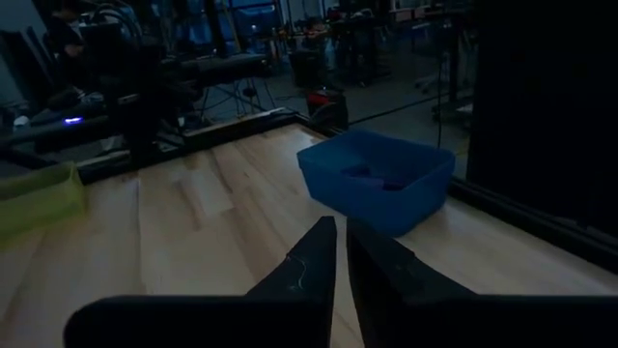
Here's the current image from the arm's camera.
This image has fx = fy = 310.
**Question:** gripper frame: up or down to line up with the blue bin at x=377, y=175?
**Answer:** Shift down.

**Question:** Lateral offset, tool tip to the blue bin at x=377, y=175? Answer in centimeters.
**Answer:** 9.1 cm right, approximately.

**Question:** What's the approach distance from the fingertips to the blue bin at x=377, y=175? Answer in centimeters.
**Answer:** Still 36.3 cm.

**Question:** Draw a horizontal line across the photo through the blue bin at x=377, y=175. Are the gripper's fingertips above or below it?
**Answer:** In the photo, the gripper's fingertips are below the blue bin at x=377, y=175.

